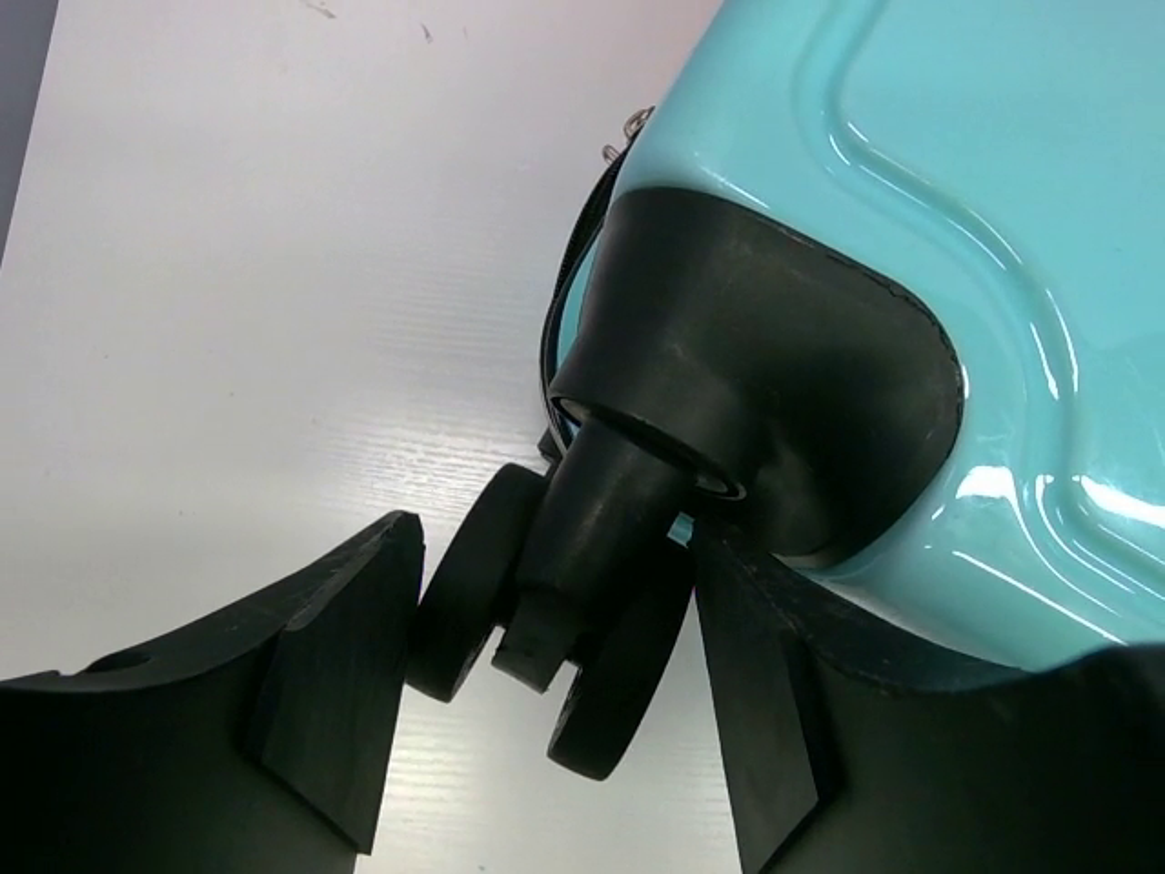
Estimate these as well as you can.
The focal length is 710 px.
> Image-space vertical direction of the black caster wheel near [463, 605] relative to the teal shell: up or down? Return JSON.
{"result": "down"}
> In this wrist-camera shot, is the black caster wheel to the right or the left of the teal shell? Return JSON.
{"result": "left"}
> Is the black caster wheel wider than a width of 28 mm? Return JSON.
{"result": false}
